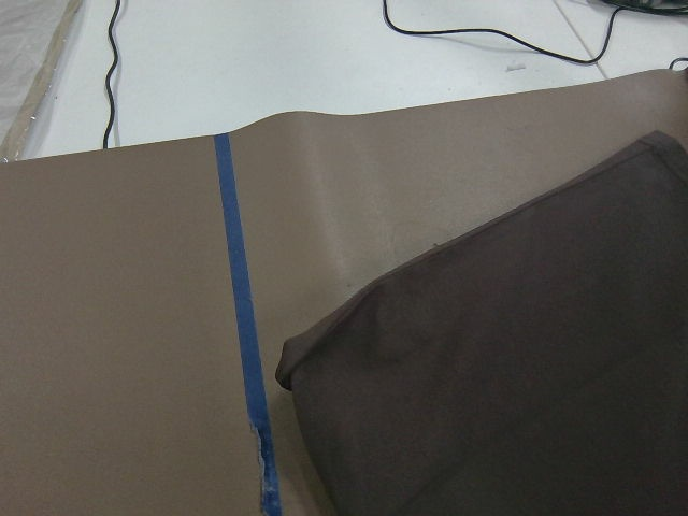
Tell me if the point at 51,340 is farther away than the point at 496,205.
Options: No | Yes
No
depth from camera for the blue tape seen at 239,302
Options: 289mm | 136mm
289mm
Who's farther from the camera here, the point at 13,275 or the point at 448,63?
Options: the point at 13,275 | the point at 448,63
the point at 448,63
